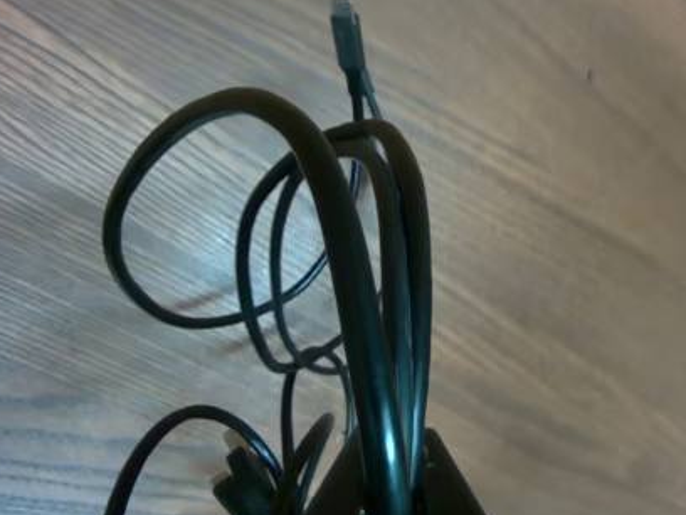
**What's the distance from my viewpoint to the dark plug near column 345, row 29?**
Approximately 359 mm.

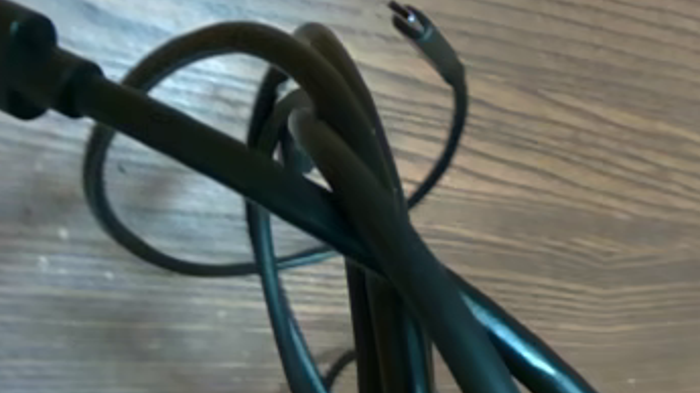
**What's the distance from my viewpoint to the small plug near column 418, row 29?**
Approximately 270 mm.

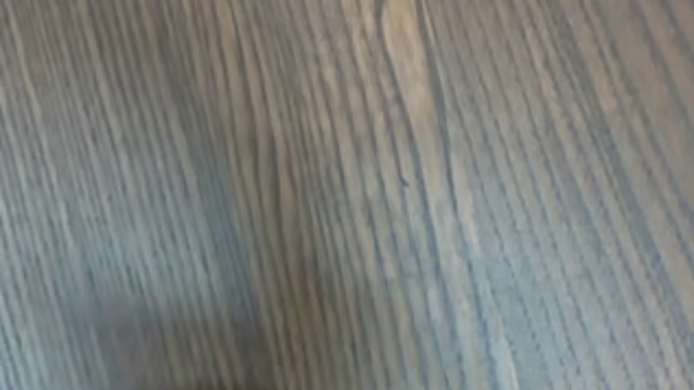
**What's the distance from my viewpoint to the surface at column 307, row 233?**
Approximately 221 mm.

